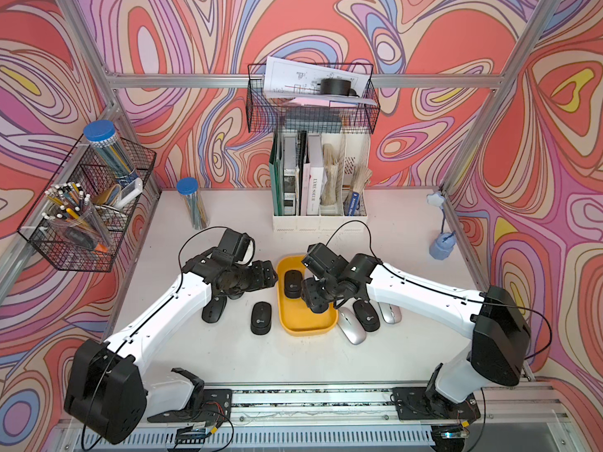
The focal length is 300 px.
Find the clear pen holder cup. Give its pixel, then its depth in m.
(67, 205), 0.609 m
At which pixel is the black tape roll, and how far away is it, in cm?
(328, 87), 84.0 cm
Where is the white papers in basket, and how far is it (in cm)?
(282, 76), 86.9 cm
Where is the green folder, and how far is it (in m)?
(276, 165), 0.883 m
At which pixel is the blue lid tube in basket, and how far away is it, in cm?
(102, 136), 70.6 cm
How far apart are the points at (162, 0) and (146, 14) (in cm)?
5.9
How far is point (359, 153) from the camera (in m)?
1.121
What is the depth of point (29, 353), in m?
0.654
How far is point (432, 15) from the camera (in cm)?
80.2
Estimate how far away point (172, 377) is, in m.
0.626
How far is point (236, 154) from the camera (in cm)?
114.6
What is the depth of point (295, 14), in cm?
81.0
